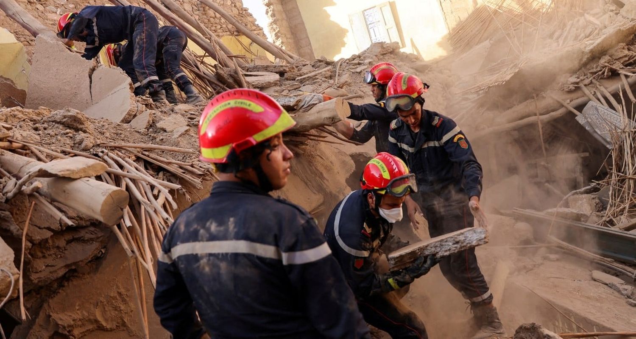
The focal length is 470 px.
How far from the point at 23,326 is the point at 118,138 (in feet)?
5.37

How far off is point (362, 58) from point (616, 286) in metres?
5.60

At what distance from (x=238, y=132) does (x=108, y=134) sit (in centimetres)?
266

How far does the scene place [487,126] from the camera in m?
8.13

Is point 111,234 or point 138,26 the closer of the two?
point 111,234

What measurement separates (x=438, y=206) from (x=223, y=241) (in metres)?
3.14

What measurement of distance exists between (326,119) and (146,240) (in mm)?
2027

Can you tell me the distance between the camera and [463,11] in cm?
1371

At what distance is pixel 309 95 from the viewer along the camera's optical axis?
4656 millimetres

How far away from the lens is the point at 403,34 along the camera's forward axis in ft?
51.3

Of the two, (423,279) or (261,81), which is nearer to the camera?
(423,279)

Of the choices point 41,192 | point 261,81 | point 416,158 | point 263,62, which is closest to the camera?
point 41,192

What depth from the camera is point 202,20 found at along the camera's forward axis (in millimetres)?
11539

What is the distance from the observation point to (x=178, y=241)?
181cm

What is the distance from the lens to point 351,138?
5.10 metres

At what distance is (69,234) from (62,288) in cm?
39

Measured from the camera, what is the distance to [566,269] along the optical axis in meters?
5.63

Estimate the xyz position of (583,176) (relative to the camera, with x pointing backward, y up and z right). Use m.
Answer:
(-7.73, -0.11, 4.38)

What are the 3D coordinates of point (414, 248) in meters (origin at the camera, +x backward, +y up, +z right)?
(-3.44, -0.58, 0.71)

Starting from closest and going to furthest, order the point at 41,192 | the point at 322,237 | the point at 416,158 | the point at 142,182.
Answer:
the point at 322,237 → the point at 41,192 → the point at 142,182 → the point at 416,158

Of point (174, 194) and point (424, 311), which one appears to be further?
point (424, 311)

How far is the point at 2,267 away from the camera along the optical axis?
8.30ft

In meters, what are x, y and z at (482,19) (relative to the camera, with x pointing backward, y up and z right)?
(-13.01, 4.17, 4.57)
